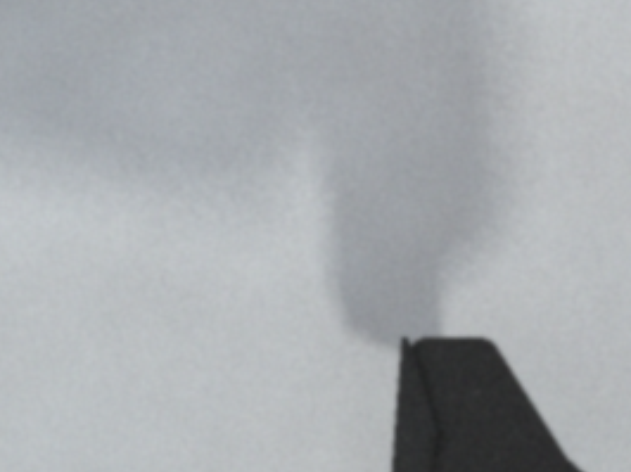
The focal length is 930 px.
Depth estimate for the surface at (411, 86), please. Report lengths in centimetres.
11.9 cm or so.
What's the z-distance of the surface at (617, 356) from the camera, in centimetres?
Somewhere near 11.9 cm.
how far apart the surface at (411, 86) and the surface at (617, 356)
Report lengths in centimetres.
About 4.1 cm apart.
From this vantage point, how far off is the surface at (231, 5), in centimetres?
I'd say 12.3 cm.
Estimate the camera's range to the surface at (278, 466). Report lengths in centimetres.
Looks like 13.0 cm.
